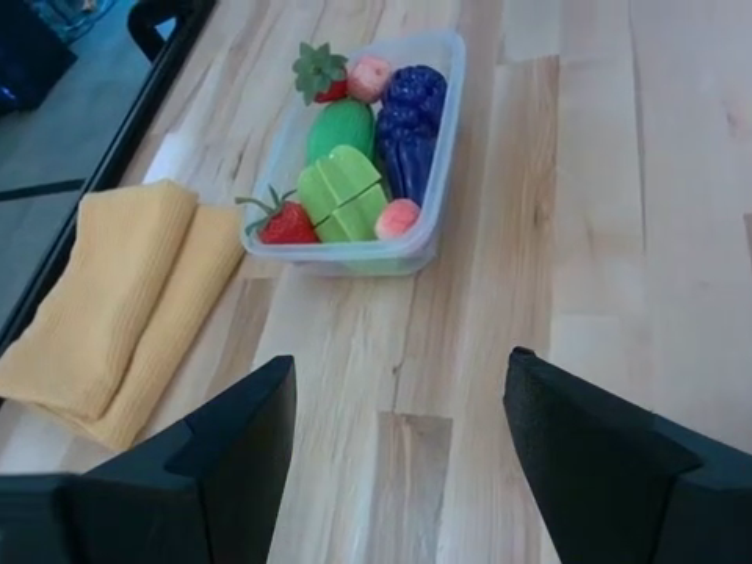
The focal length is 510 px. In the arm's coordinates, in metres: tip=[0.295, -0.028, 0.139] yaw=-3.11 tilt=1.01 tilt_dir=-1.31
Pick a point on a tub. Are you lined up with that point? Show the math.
Tub: at (348, 254)
Going straight down, the gripper lands at: (491, 517)
Gap right in the picture ≈ -0.047 m
Gap up in the picture ≈ 0.121 m
Picture right, in the arm's axes = (cos(yaw), sin(yaw)) = (cos(-3.11), sin(-3.11)) = (-1.000, -0.032)
Picture up, in the arm's axes = (-sin(yaw), cos(yaw)) = (0.032, -1.000)
Move = gap right × picture right + gap up × picture up = -0.047 × (-1.000, -0.032) + 0.121 × (0.032, -1.000) = (0.051, -0.119) m
Target = tip + move = (0.295, -0.028) + (0.051, -0.119) = (0.346, -0.147) m
Distance to move = √(0.051² + (-0.119)²) = 0.129 m
Lined up (within 0.02 m)? 0.129 ≥ 0.02, so no
